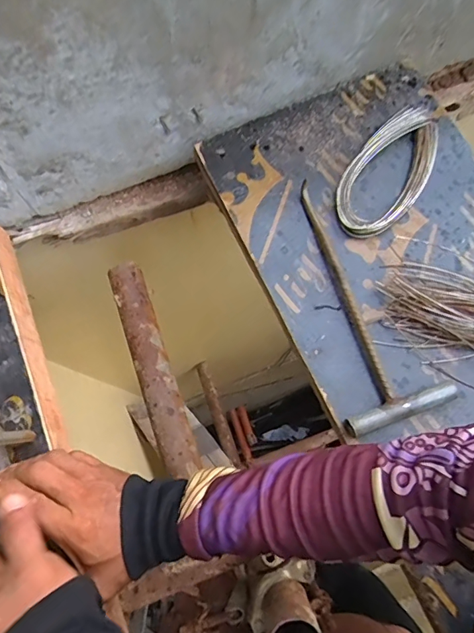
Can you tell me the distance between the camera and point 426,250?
50.6cm

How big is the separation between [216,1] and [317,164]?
20.0 cm

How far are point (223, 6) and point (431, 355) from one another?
1.334ft

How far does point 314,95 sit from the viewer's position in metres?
0.59

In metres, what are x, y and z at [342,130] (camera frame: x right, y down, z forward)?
(0.132, -0.231, 0.567)

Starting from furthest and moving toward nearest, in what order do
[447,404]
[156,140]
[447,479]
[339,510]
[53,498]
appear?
[156,140]
[447,404]
[53,498]
[339,510]
[447,479]

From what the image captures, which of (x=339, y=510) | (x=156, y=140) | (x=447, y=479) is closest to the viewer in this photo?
(x=447, y=479)

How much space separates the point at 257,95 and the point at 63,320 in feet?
3.12

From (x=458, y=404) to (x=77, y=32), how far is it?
50.9 cm

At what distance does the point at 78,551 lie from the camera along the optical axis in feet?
1.14

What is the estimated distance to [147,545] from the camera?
365 millimetres

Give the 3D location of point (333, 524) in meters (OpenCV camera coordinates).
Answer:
(0.071, 0.151, 0.323)

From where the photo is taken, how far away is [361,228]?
0.51 meters

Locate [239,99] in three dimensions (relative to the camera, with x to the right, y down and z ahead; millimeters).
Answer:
(3, -262, 555)

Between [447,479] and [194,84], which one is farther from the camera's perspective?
[194,84]

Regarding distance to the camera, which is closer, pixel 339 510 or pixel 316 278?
pixel 339 510

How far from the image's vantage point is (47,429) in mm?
478

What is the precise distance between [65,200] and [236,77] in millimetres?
260

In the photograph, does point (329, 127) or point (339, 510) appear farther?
point (329, 127)

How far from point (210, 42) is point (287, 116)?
0.14m

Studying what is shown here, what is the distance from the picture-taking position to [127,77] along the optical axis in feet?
1.53

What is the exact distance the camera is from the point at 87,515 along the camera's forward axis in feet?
1.17

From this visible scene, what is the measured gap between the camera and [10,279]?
53.7cm
